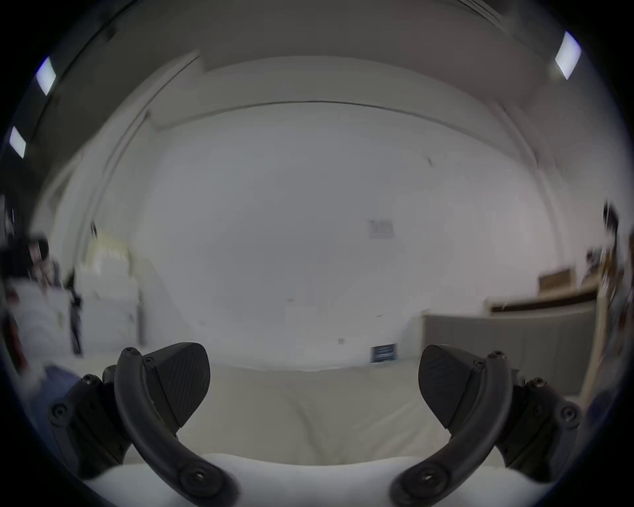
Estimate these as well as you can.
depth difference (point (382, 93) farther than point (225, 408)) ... 131 cm
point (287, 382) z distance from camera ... 84 cm
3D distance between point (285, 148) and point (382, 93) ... 165 cm
